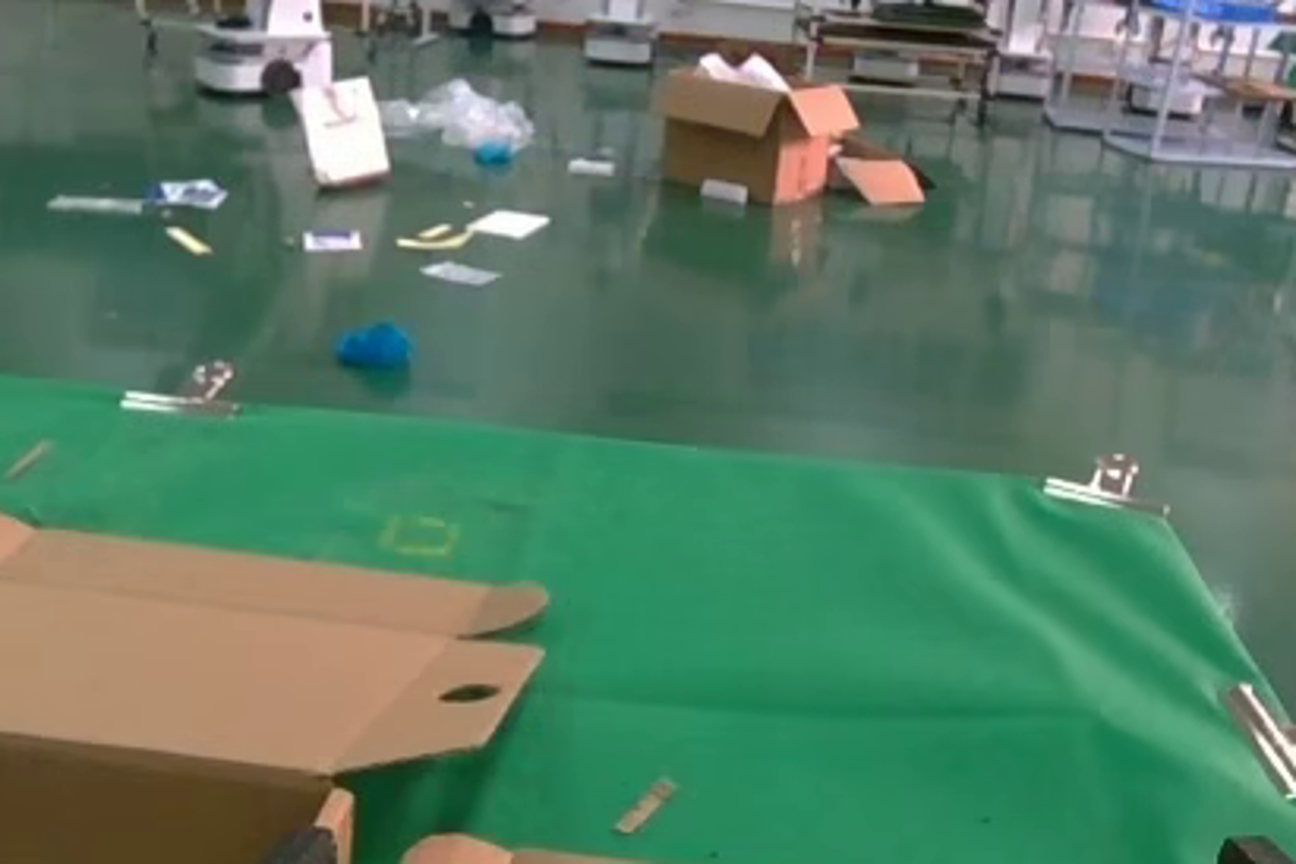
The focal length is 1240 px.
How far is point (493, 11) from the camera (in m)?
6.585
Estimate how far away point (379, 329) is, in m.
2.772
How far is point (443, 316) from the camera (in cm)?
311.3
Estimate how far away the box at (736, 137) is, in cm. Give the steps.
True span ≈ 58.0 cm
Endpoints: (668, 130), (828, 148)
Span in pixels = sqrt((828 - 668)^2 + (148 - 130)^2) = 161 px
Distance = focal length * true span / span in pixels = 1240 * 58.0 / 161 = 446.7 cm
